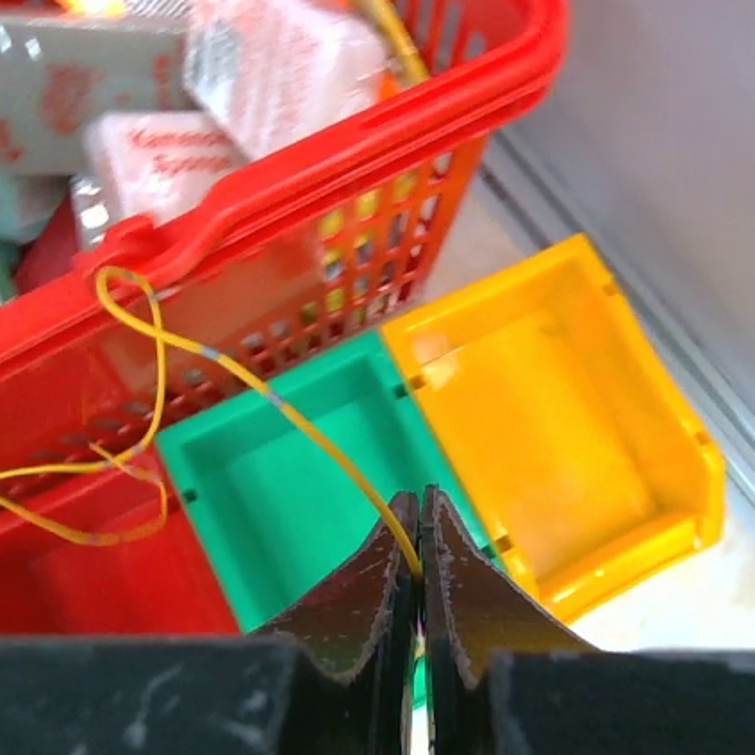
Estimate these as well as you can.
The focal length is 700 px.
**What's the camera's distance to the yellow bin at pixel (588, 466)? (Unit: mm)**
About 421 mm

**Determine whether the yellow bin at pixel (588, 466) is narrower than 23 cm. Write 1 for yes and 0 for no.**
1

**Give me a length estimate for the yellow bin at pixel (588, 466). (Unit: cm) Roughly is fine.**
About 18 cm

